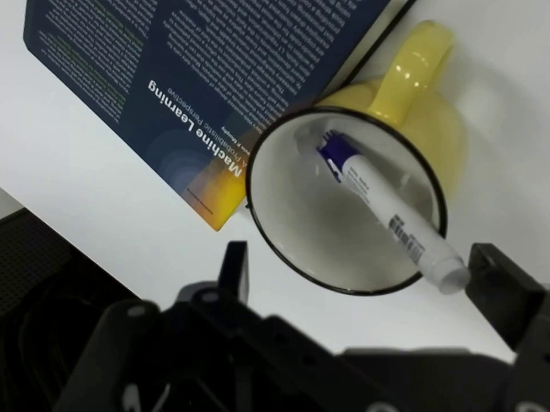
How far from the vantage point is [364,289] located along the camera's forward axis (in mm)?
216

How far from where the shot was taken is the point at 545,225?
23.7cm

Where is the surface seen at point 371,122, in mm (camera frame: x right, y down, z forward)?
(38, -33, 164)

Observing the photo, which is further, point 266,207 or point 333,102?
point 266,207

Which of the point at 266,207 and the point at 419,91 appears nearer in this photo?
the point at 419,91

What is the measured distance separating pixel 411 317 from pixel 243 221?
152 mm

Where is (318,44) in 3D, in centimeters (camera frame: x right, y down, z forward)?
(2.1, -7.9, 20.5)

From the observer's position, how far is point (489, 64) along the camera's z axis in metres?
0.21

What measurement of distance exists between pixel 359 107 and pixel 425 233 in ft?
0.20

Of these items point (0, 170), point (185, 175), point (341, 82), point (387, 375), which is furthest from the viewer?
point (0, 170)

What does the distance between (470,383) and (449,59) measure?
0.18 metres

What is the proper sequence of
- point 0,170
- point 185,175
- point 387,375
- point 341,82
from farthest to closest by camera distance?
1. point 0,170
2. point 185,175
3. point 341,82
4. point 387,375

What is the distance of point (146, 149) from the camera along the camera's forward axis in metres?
0.31

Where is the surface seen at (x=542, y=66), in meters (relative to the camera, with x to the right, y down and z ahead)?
(0.129, -0.067, 0.201)

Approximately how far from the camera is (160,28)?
0.25 m

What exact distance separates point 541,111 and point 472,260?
0.343ft

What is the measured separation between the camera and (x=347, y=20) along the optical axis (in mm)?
193

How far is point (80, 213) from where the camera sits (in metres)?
0.48

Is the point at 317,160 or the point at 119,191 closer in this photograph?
the point at 317,160

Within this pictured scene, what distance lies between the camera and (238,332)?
94 mm

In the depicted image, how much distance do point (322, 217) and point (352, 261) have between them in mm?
32

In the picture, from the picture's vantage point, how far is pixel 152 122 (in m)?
0.29

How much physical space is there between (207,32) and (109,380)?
0.657ft
